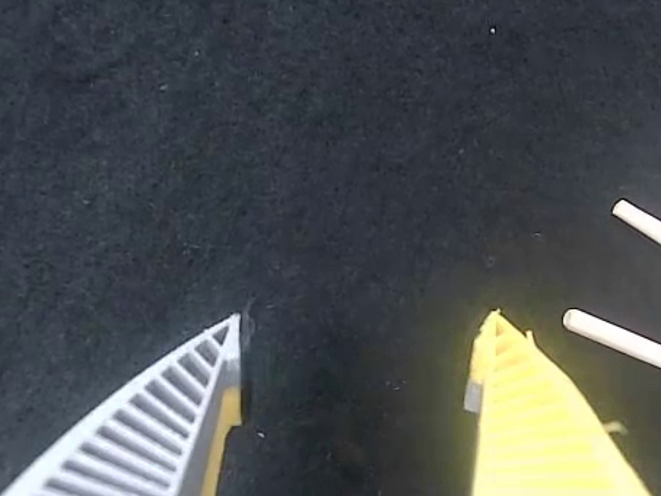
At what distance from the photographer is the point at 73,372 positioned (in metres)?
0.155

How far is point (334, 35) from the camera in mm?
192

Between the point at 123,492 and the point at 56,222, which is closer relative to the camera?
the point at 123,492

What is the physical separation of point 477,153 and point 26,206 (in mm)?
121

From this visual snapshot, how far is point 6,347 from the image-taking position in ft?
0.507

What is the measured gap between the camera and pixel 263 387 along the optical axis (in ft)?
0.529

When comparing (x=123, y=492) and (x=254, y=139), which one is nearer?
(x=123, y=492)

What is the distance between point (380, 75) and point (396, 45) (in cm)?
1.1

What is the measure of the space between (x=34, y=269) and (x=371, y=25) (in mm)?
115

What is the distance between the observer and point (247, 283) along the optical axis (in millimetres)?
167

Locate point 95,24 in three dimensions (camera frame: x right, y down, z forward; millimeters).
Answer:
(-64, -61, 181)

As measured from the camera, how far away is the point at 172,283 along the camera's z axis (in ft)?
0.540

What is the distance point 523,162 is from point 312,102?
0.062 m

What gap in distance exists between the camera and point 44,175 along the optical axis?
0.167m

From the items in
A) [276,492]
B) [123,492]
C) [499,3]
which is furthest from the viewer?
[499,3]

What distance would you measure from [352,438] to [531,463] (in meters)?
0.070

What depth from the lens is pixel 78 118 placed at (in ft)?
0.567

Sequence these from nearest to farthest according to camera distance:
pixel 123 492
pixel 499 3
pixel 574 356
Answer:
1. pixel 123 492
2. pixel 574 356
3. pixel 499 3

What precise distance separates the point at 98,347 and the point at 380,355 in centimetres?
6.9

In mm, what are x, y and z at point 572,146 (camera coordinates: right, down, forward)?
(70, -29, 193)

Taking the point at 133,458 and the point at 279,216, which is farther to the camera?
the point at 279,216

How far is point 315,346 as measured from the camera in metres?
0.166

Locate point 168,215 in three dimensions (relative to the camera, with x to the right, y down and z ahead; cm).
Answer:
(-4.2, -0.8, 16.9)
